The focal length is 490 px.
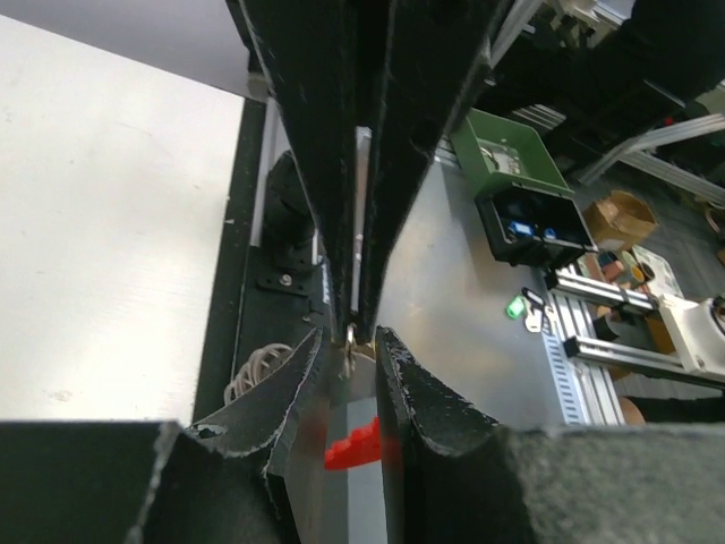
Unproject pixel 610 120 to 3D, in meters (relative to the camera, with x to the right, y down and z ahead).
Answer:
(0.884, -0.540, 1.748)

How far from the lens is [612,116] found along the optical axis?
5.650 feet

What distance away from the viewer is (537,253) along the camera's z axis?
2.638 feet

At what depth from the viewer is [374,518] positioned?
1.635ft

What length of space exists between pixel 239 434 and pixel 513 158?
3.331ft

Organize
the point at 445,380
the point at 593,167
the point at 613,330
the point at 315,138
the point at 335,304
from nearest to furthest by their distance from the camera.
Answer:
the point at 315,138 → the point at 335,304 → the point at 445,380 → the point at 613,330 → the point at 593,167

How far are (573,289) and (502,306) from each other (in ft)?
0.56

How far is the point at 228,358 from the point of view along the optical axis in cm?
52.3

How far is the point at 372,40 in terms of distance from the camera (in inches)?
4.40

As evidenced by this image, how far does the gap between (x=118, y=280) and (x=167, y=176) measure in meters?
0.16

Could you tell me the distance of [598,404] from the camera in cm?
73.2

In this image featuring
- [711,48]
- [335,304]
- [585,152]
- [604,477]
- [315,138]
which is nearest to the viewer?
[604,477]

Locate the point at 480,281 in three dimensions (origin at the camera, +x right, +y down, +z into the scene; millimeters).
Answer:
(184, 15, 764)

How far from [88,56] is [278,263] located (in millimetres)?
396

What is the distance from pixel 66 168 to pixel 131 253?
132 mm

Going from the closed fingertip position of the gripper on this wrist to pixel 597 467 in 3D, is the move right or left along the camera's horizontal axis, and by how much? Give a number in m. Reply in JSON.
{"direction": "right", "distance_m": 0.017}

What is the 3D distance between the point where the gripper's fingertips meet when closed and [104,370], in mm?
403

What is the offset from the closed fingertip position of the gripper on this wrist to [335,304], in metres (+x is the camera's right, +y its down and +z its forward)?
(-0.007, -0.009, 0.013)

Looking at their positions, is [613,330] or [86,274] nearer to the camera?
[86,274]

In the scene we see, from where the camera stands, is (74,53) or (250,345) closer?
(250,345)

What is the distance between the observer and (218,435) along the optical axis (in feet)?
0.23

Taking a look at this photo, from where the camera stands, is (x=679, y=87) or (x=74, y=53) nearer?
(x=74, y=53)

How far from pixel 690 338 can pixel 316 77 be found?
3.188ft

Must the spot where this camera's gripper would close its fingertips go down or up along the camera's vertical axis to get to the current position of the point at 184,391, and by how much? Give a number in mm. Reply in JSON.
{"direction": "down", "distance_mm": 98}

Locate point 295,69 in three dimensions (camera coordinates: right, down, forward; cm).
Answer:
(-1.6, -4.7, 11.3)

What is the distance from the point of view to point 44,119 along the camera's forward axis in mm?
581

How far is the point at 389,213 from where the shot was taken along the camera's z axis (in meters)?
0.14
